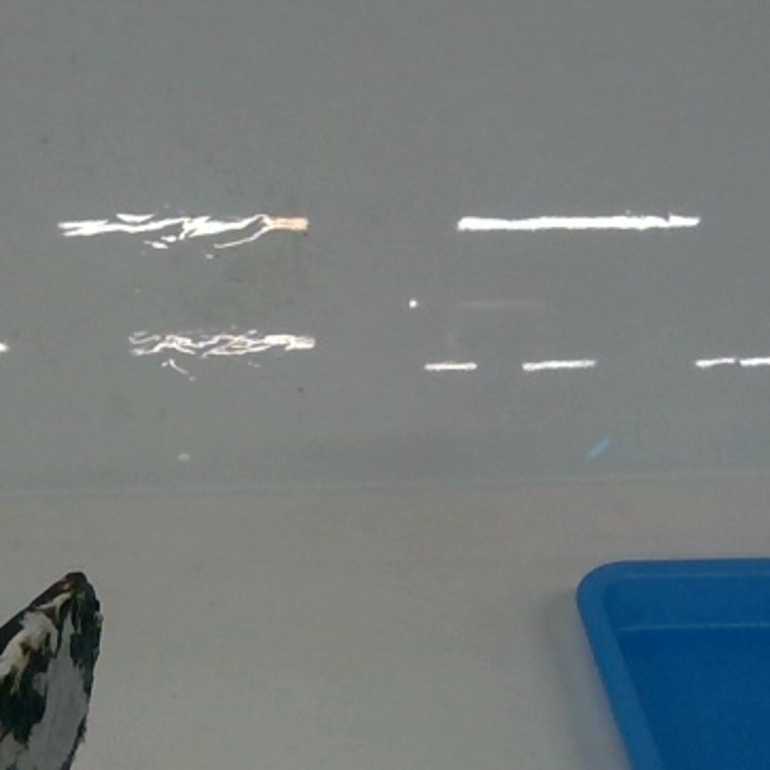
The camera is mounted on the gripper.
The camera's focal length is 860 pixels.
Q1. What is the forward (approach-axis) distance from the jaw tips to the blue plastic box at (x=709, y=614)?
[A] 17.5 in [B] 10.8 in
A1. [B]

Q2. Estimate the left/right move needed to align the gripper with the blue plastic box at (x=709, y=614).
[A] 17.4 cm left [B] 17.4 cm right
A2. [B]

